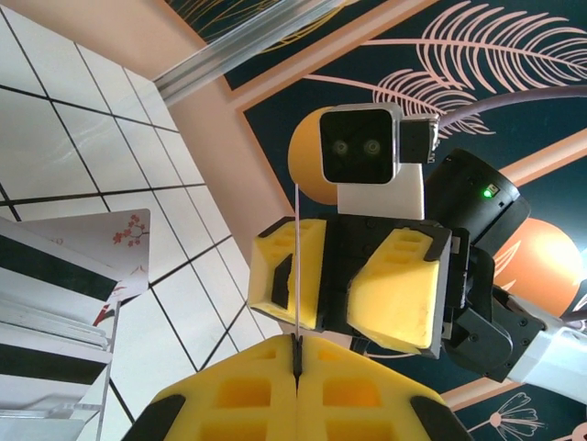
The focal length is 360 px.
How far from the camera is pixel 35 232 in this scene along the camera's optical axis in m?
0.166

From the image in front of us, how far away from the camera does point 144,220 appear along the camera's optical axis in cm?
21.4

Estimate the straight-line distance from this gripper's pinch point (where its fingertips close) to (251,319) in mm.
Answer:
477

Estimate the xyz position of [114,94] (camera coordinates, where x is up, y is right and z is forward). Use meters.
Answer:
(0.167, -0.231, 0.468)

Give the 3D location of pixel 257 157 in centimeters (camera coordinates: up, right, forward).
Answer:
(12.3, -6.5, 68.8)

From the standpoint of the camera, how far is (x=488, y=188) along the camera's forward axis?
244 millimetres

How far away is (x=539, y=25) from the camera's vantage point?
59.9 cm

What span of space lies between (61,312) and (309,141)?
21.73 inches

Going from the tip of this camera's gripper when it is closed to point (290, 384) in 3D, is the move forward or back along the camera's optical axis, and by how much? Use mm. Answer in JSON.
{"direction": "back", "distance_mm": 27}

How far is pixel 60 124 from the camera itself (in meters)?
0.339

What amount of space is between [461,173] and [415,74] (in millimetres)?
456

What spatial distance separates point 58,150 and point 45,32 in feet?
0.536

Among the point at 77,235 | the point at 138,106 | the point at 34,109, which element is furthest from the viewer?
the point at 138,106

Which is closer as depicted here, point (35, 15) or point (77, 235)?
point (77, 235)

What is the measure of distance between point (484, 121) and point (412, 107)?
0.127 metres

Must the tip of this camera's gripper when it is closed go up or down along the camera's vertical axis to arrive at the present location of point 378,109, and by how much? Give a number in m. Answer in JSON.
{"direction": "up", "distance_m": 0.092}

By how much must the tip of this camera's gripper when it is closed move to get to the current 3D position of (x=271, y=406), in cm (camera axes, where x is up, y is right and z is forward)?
(0.4, -0.5, -3.4)

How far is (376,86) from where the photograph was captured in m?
0.647

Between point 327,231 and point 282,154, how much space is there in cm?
50.6

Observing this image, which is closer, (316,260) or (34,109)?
(316,260)

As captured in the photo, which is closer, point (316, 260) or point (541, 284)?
point (316, 260)

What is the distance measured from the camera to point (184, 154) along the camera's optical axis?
609mm

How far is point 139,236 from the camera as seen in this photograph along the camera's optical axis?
0.213 m

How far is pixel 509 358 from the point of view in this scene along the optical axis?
0.881ft

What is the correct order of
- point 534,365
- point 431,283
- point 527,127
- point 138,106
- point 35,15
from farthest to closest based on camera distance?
point 527,127
point 138,106
point 35,15
point 534,365
point 431,283

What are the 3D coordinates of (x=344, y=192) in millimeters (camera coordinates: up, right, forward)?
(18, 31, 213)

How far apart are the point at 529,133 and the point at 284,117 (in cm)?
43.1
